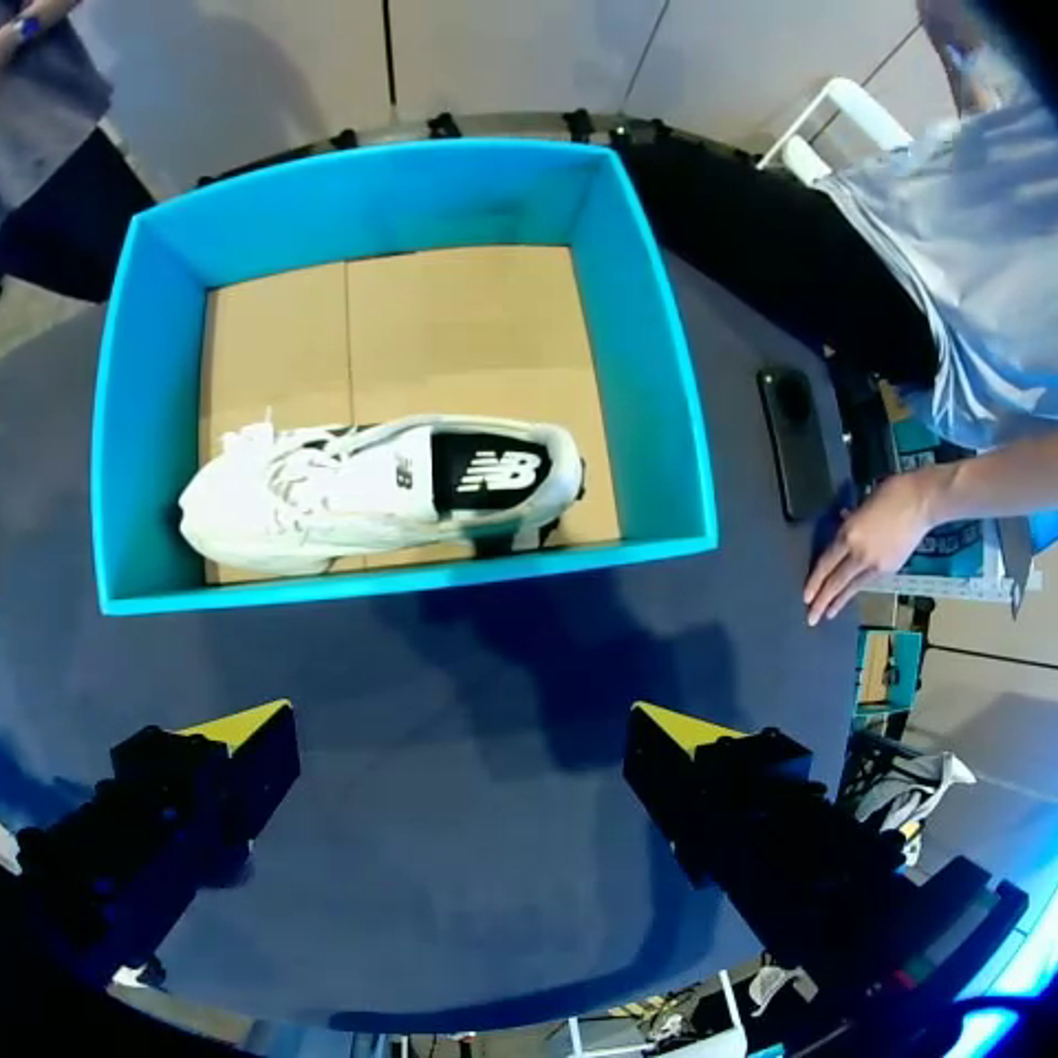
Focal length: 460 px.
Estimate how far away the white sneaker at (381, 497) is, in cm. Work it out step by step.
Real size ≈ 7.8 cm
Opposite edges: (378, 426), (384, 551)
Apparent size = √((384 − 378)² + (551 − 426)²) = 125 px
Depth = focal length × real size ÷ apparent size = 460 × 7.8 ÷ 125 = 28.7 cm
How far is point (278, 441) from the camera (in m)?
0.273
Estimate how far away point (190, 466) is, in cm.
34.6
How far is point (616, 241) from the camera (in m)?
0.279
